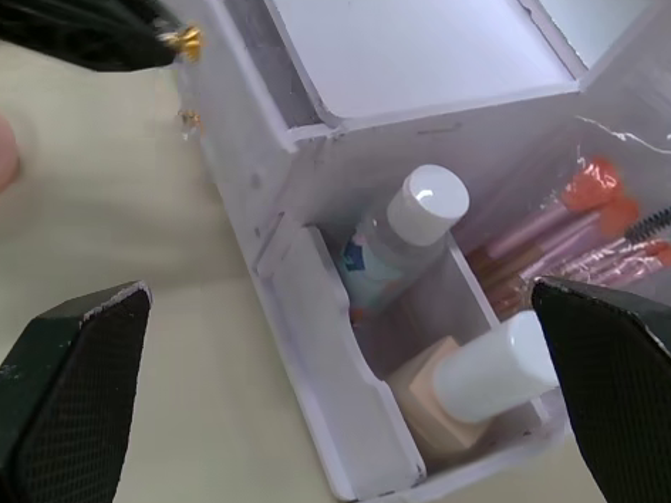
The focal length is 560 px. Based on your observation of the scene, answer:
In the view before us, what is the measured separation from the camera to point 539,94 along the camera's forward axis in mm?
217

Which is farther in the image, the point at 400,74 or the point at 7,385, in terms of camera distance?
the point at 400,74

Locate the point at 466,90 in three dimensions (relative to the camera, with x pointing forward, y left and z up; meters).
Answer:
(0.215, -0.049, 0.061)

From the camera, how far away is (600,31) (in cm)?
25.5

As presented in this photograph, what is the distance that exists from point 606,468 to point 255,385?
0.19m

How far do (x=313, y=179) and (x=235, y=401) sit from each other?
0.11m

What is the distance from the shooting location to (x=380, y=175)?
8.45 inches

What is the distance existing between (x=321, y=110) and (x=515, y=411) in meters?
0.12

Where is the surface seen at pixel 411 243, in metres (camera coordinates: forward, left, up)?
(0.202, -0.027, 0.003)

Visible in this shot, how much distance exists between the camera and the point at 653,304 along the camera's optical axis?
0.08 meters

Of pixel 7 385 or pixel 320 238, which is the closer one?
pixel 7 385

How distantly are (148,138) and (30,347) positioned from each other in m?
0.25

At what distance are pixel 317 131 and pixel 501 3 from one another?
0.424ft

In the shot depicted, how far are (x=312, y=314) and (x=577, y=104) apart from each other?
0.453 ft

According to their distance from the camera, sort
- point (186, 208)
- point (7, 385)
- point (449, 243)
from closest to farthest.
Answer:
1. point (7, 385)
2. point (449, 243)
3. point (186, 208)

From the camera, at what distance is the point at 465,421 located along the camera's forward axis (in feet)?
0.64

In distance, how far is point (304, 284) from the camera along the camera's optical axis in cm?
23.5

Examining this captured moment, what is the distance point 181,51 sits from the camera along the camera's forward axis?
0.655 feet

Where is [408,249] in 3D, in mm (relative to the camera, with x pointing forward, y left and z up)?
(204, -26, 1)

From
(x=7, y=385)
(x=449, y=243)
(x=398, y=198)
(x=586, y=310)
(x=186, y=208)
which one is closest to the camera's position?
(x=7, y=385)

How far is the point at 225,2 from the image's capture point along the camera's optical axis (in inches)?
8.92

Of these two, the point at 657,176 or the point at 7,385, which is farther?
the point at 657,176

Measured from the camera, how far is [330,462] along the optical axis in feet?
0.78
